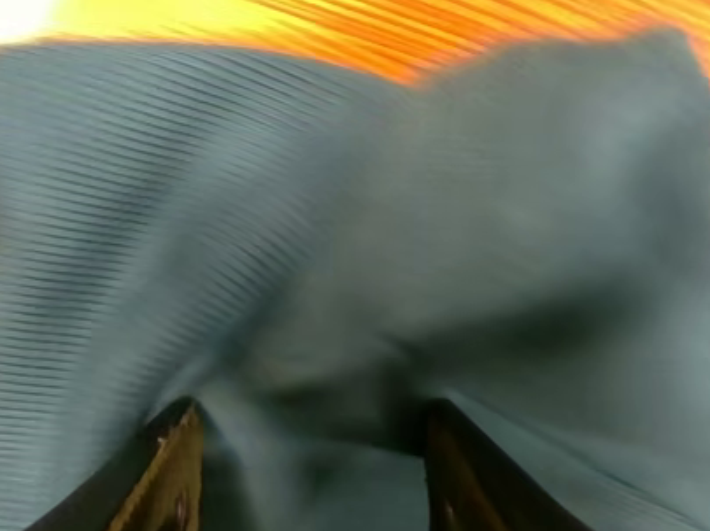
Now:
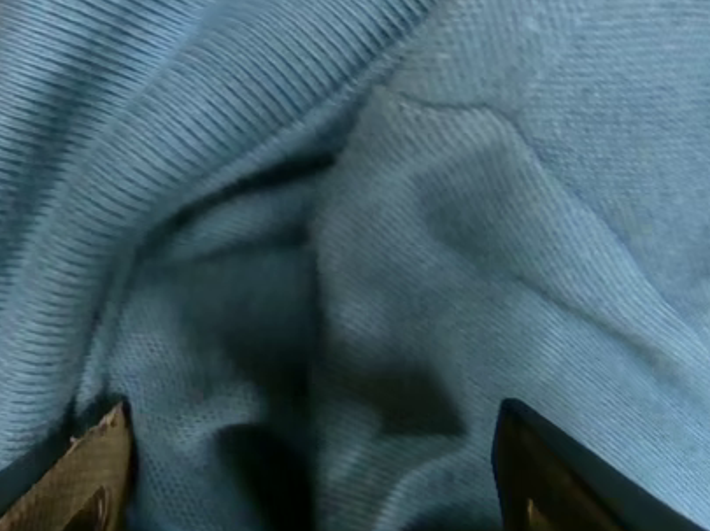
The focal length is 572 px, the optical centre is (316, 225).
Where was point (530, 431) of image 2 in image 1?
on the gripper
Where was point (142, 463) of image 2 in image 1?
moved
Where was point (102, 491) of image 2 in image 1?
on the gripper
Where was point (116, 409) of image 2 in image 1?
on the gripper
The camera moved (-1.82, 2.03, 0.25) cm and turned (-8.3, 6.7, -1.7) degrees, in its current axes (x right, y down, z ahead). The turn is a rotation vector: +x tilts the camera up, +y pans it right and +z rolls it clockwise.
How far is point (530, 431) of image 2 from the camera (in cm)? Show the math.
Same point in image 1: it moves with the camera, so can't triangulate
Depth by eye ≈ 8.0 cm
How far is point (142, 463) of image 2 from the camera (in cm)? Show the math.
Same point in image 1: it moved, so can't triangulate
Depth by eye ≈ 9.7 cm
